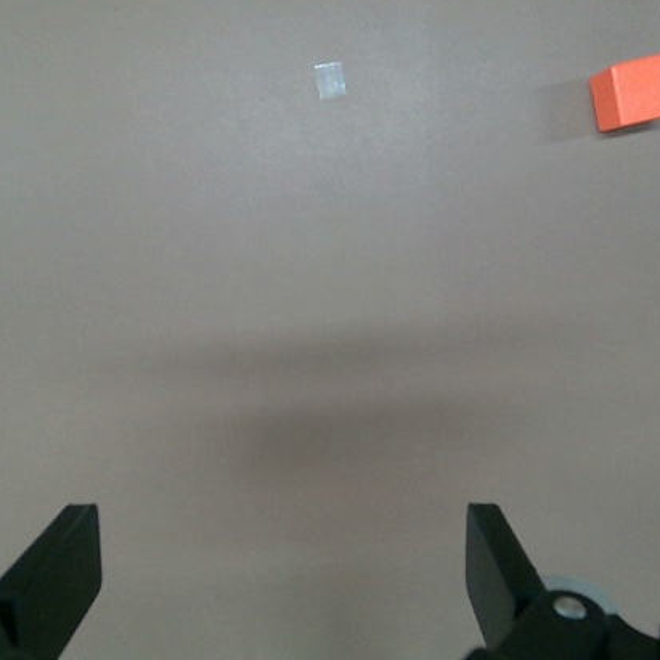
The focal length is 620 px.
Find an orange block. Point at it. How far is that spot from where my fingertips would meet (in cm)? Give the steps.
Where the fingertips would meet: at (285, 516), depth ≈ 16.4 cm
Orange block: at (635, 90), depth ≈ 50.2 cm
Forward = object depth - fingertip depth = 50.2 - 16.4 = 33.8 cm
Right of the fingertips ≈ 26.3 cm
Down from the fingertips ≈ -21.7 cm
Distance = √(forward² + right² + down²) = √(33.8² + 26.3² + (-21.7)²) = 48.0 cm
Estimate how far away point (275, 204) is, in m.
0.569
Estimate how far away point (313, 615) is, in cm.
61.3
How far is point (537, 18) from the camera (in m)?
0.541
